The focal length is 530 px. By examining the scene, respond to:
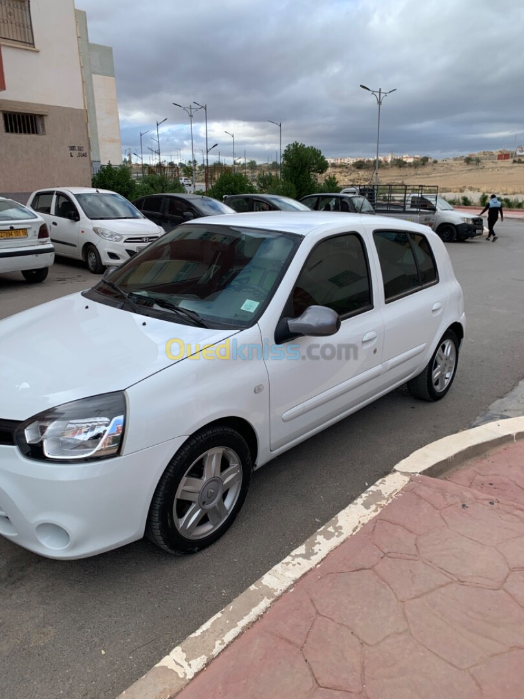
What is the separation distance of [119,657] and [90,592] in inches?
17.1

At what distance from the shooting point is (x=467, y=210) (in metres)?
33.1

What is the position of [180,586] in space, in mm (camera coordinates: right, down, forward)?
(-393, 1143, 2574)

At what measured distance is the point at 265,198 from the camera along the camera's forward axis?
15.4 meters

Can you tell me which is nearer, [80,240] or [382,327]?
[382,327]

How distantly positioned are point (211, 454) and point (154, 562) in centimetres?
64

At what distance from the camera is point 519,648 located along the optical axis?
2160 mm

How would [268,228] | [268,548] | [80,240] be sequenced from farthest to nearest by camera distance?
[80,240], [268,228], [268,548]

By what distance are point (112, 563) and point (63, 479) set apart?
2.40 ft

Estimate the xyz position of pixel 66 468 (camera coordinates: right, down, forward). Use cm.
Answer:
(-82, 50, 224)

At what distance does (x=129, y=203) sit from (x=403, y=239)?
894 centimetres

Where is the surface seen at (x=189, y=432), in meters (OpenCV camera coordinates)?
(-0.34, 0.39, 2.50)

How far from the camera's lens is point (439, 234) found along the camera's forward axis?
763 inches

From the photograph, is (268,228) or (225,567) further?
(268,228)

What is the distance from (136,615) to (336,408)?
1.75 metres

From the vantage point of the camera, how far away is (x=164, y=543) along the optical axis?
2598 millimetres

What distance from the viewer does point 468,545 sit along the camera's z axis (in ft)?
9.09

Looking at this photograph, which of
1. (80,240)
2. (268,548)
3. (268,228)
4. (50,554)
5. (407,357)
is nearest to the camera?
(50,554)

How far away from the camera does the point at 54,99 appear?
16.9 m

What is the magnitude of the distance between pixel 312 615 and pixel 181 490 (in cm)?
82

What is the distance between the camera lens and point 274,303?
3018mm

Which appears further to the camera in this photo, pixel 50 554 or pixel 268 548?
pixel 268 548

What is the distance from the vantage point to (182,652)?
2137 mm
